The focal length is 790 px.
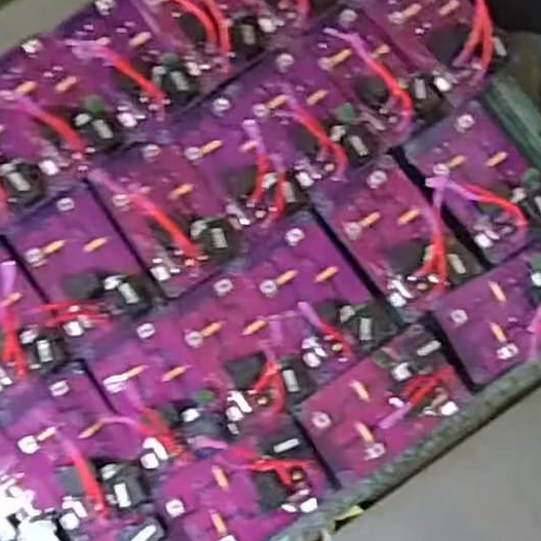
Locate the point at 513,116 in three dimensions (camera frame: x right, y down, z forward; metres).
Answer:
(0.239, -0.150, 0.793)

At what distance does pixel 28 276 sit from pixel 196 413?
0.193 m

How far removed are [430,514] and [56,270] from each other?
502 millimetres

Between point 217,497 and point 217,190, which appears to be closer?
point 217,497

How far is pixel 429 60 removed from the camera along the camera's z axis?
0.741 meters

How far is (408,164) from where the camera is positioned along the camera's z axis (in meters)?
0.733

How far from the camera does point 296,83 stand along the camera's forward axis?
0.743m

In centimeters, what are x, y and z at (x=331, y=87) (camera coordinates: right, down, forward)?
(5.6, -16.5, 74.4)

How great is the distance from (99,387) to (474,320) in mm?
335

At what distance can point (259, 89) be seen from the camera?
0.746 m

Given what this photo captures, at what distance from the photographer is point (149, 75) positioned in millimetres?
749

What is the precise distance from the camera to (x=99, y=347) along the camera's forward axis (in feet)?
2.269

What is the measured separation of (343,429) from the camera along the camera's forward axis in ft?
2.176

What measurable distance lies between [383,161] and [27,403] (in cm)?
38.1

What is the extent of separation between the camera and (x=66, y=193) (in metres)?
0.725

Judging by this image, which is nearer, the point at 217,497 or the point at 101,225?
the point at 217,497

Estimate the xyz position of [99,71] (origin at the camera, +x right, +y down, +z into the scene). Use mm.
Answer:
(-154, -177, 741)

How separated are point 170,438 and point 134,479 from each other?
47 mm

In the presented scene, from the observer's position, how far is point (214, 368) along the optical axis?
0.685 m

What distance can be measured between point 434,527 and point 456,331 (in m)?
0.306
